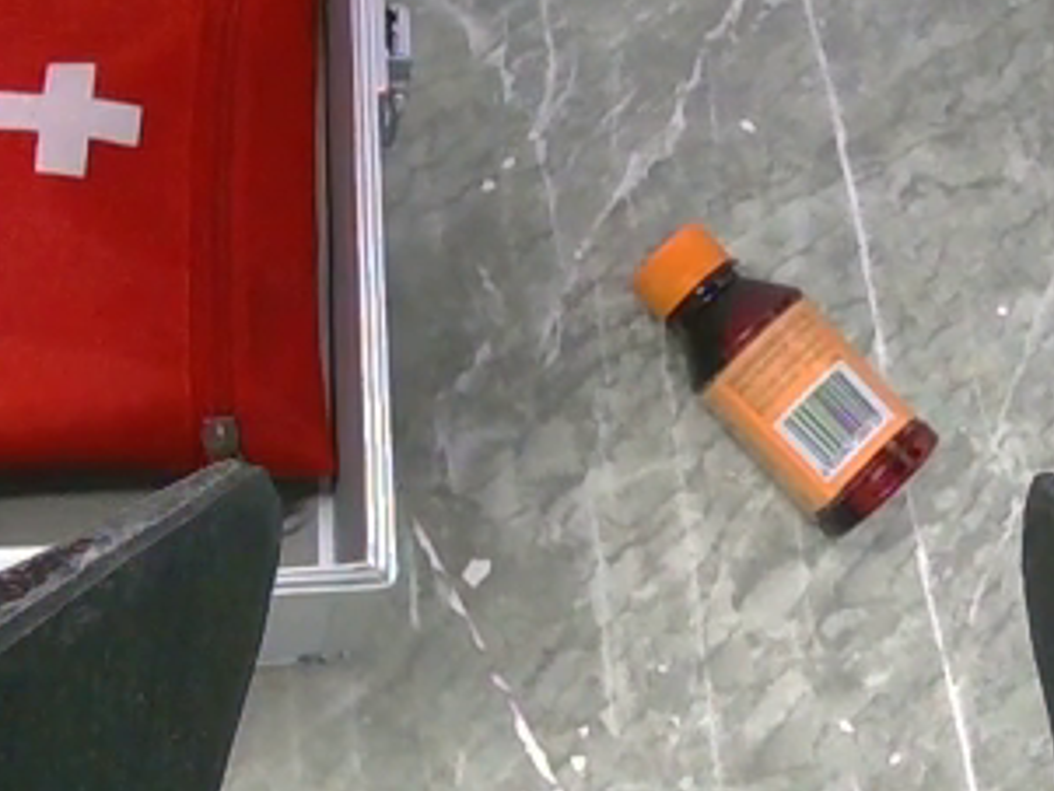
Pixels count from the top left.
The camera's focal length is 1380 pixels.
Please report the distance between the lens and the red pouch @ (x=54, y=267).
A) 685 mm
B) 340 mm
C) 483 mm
B
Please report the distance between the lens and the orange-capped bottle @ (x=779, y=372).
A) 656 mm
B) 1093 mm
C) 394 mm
C
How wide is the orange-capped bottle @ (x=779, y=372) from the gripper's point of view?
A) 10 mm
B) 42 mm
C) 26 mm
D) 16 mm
B
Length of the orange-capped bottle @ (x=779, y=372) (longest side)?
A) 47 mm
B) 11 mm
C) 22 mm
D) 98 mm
D
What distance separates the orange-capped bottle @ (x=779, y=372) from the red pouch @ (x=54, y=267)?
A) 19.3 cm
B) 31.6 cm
A
